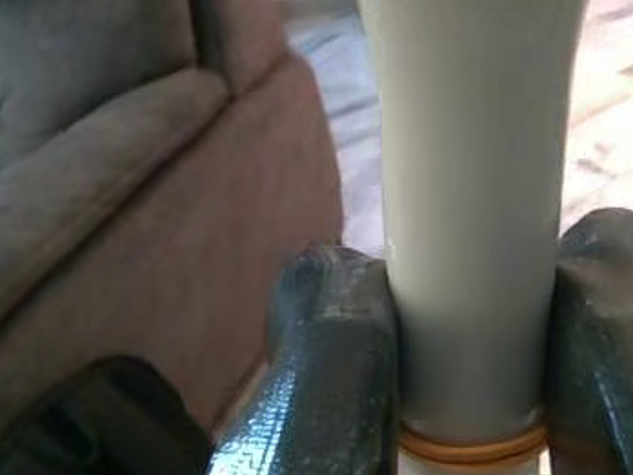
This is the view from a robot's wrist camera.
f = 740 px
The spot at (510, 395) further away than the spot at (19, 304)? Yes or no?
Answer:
No
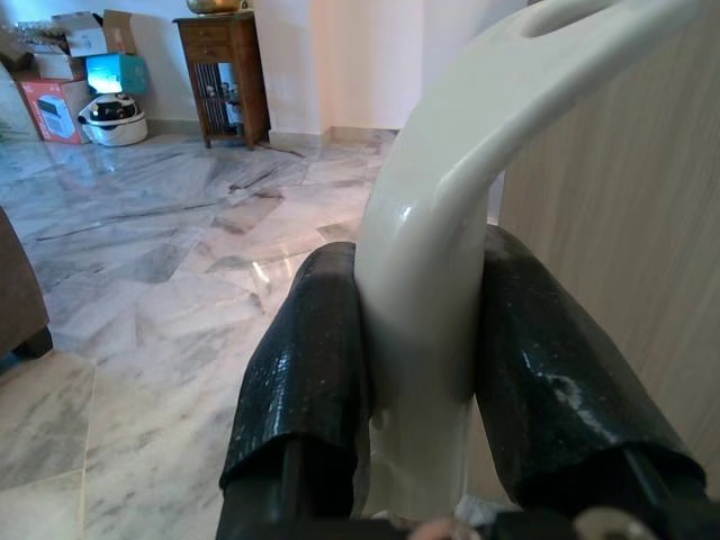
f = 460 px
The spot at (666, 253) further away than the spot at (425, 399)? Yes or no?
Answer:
Yes
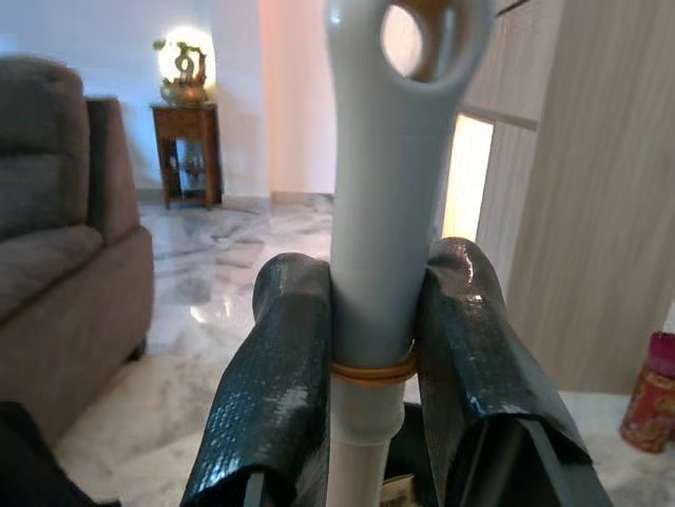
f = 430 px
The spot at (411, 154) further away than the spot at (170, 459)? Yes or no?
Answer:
No
